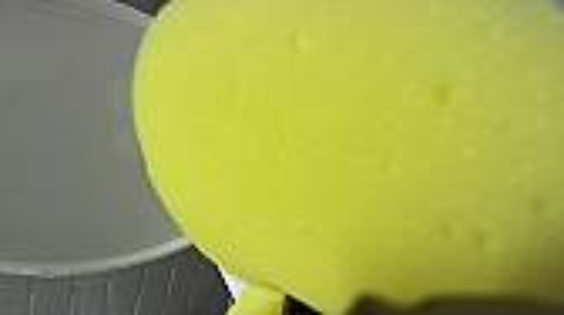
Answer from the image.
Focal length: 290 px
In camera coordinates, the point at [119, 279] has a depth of 74.5 centimetres.
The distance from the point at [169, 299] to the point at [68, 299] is 26.2 centimetres.
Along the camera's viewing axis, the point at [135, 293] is 78.7 centimetres out.
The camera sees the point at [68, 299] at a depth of 68.9 centimetres.
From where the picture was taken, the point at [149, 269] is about 78.6 centimetres away.
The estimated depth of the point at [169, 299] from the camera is 86.3 centimetres.
